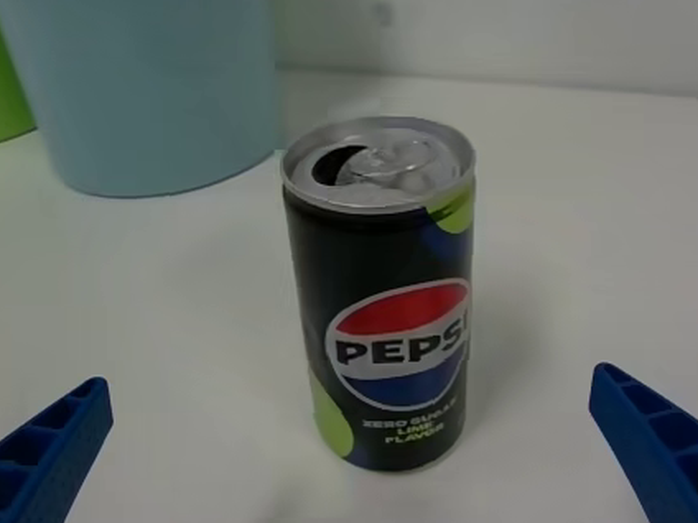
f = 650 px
- the can tip-to-tip length (centimetres): 11.0
- required jaw opening for the can (centimetres): 4.8
